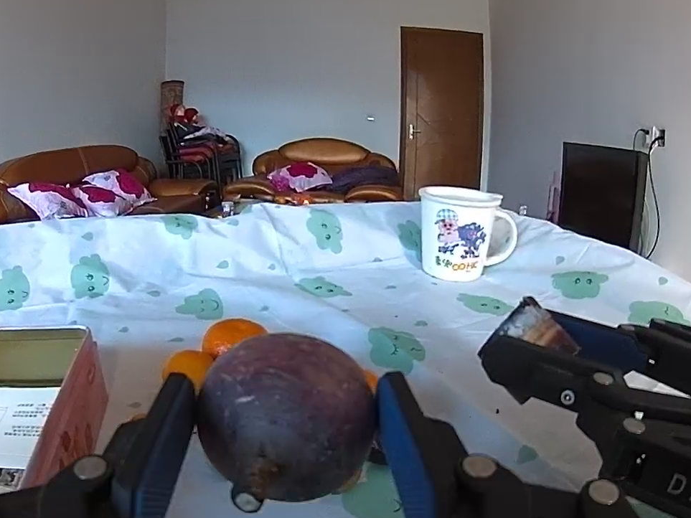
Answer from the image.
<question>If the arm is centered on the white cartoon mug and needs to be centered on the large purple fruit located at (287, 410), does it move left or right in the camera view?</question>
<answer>Left</answer>
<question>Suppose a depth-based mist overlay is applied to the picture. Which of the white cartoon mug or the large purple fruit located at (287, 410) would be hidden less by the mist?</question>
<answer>The large purple fruit</answer>
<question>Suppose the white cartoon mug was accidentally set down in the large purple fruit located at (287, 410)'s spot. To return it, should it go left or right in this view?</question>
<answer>Right</answer>
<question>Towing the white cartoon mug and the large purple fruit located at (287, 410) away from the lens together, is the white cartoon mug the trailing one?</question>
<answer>No</answer>
